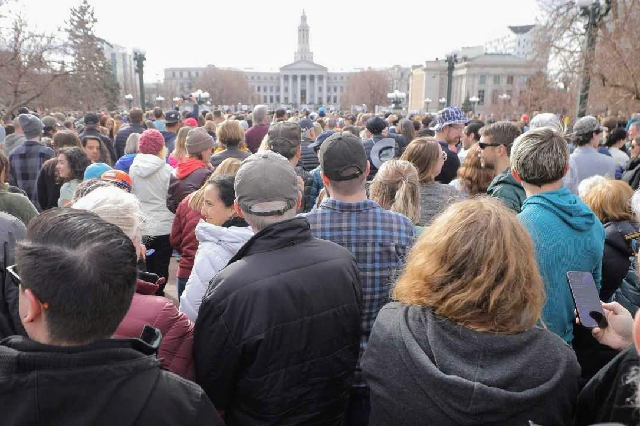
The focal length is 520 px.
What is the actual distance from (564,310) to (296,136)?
10.9 ft

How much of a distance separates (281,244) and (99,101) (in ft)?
125

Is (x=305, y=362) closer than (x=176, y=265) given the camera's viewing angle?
Yes

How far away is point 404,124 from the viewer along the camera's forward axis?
9.15 meters

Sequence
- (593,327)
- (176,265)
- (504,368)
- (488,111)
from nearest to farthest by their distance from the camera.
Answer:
(504,368)
(593,327)
(176,265)
(488,111)

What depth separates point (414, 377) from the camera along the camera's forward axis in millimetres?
1837

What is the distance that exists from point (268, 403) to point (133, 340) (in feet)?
3.22

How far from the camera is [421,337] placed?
1.85 meters

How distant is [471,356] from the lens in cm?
177

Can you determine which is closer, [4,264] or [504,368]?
[504,368]

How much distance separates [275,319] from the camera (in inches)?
87.5

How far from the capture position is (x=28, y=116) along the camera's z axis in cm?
697

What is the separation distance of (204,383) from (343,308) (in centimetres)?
71

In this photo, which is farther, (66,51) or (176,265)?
(66,51)

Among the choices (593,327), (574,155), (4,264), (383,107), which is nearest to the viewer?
(593,327)

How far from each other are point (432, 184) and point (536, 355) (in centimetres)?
284

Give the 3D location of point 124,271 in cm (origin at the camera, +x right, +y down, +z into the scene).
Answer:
(-60, 18, 156)

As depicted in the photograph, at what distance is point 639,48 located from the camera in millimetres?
13204

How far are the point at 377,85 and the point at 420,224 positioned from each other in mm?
77681

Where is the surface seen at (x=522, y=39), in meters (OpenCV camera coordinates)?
(28.72, -24.76, 77.91)

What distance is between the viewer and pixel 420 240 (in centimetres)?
208

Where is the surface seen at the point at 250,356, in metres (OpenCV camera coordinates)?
(-0.31, 0.63, 2.24)

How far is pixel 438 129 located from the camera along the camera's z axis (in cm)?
791
